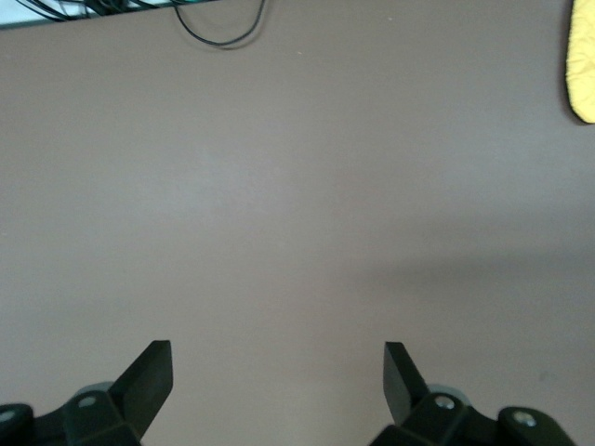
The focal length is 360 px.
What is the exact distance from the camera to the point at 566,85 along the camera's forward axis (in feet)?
1.87

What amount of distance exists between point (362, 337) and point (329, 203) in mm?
240

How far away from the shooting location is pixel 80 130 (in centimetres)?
63.0

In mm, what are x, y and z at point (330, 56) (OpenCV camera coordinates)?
(50, -283, 593)

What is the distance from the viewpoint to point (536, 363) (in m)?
0.61

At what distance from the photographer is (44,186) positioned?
642 mm

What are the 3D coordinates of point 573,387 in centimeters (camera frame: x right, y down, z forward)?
(46.1, 27.2, 60.5)

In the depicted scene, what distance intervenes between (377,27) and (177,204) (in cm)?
44.9

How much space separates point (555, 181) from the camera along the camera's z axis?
583 mm

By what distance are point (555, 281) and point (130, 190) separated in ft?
2.43

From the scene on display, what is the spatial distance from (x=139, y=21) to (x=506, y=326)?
81.1 centimetres

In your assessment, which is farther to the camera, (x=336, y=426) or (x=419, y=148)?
(x=336, y=426)

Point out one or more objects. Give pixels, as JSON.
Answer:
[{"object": "black cable", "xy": [219, 44]}]

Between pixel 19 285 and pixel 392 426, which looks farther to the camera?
pixel 19 285

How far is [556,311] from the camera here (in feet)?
1.96

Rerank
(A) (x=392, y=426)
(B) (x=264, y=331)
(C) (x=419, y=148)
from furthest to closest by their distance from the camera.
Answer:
(B) (x=264, y=331) > (C) (x=419, y=148) > (A) (x=392, y=426)

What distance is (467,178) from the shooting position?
59.2 centimetres

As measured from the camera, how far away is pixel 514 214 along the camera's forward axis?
1.939 ft
